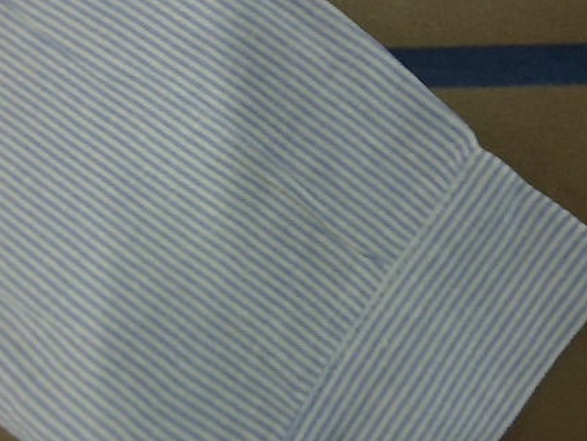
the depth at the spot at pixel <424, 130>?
roughly 15.1 centimeters
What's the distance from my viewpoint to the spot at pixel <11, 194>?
roughly 16.8 centimeters
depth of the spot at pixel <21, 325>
roughly 16.5 centimeters
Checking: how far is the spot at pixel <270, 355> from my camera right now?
roughly 15.8 centimeters
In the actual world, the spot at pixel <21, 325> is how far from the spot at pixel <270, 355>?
roughly 6.3 centimeters
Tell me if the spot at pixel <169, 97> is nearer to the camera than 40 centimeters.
yes
